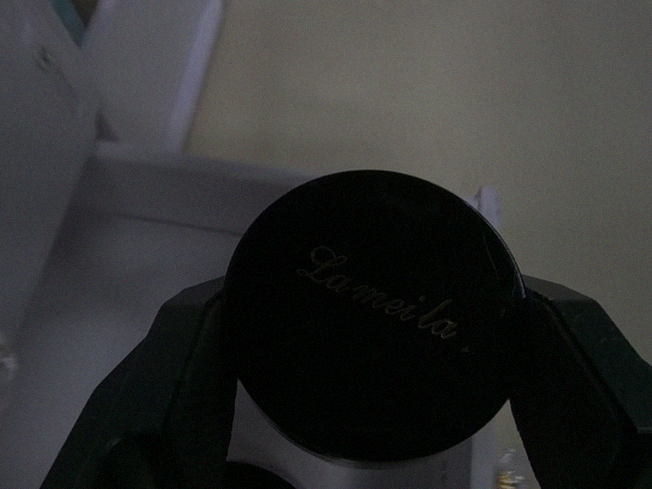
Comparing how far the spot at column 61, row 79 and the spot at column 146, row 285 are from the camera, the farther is the spot at column 146, row 285.
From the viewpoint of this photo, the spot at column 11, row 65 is 89 mm away.
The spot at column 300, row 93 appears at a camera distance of 220 mm.
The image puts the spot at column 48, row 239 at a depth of 104 mm.
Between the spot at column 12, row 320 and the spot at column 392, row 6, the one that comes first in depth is the spot at column 12, row 320.
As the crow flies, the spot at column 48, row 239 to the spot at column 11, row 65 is 37 mm.
